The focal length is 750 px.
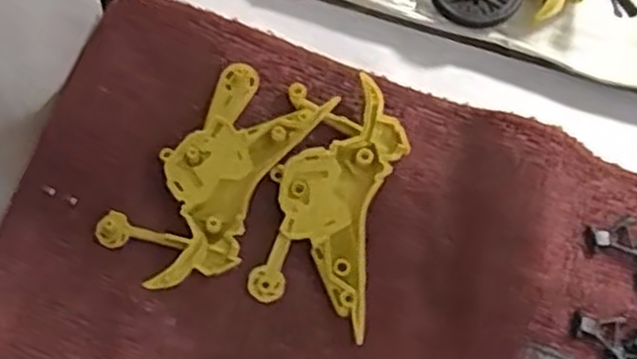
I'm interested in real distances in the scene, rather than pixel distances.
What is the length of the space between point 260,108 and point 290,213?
0.05 metres

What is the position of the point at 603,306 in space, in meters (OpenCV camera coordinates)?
(0.114, 0.052, 0.319)

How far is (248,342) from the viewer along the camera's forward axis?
0.29 meters

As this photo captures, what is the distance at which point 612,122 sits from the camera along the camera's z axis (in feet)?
1.15

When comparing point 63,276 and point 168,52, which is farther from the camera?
point 168,52

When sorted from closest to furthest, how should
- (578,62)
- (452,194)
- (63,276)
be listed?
1. (63,276)
2. (452,194)
3. (578,62)

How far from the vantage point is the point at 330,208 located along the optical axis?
30.6 cm

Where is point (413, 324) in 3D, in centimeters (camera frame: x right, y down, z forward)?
(3.7, 5.7, 30.0)

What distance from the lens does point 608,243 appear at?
32.6cm

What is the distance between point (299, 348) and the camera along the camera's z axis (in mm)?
296

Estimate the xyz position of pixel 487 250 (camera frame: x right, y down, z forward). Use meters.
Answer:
(0.067, 0.029, 0.310)

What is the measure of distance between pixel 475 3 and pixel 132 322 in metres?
0.20

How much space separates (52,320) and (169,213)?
0.06 meters

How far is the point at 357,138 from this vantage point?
31.6 cm

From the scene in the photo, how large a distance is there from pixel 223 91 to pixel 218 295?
8.8cm

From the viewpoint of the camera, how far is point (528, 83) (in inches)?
13.87

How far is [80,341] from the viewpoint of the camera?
0.29 m

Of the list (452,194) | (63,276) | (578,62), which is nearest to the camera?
(63,276)

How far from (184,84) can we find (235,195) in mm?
56

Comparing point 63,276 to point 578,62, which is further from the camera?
point 578,62

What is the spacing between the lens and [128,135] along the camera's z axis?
310 millimetres

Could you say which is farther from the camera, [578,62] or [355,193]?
[578,62]

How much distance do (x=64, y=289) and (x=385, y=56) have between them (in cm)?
17.3
